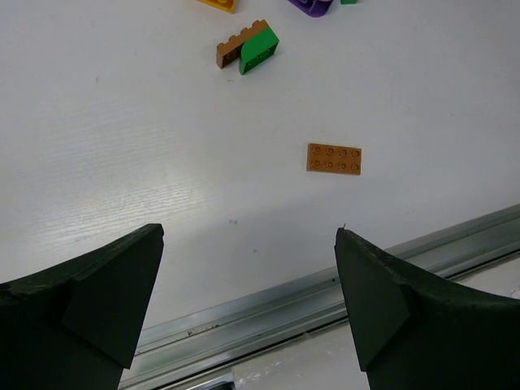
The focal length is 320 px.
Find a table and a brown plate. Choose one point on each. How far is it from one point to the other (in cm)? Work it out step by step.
Table: at (122, 146), depth ~ 33.9 cm
Brown plate: at (334, 158), depth ~ 36.9 cm
Gap across the image ~ 23.3 cm
Depth gap = 36.9 - 33.9 = 3.0 cm
Total distance = sqrt(gap across the image**2 + depth gap**2) = sqrt(23.3**2 + 3.0**2) = 23.5 cm
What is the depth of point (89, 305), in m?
0.09
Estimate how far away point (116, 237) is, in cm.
33.4
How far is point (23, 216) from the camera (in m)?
0.32
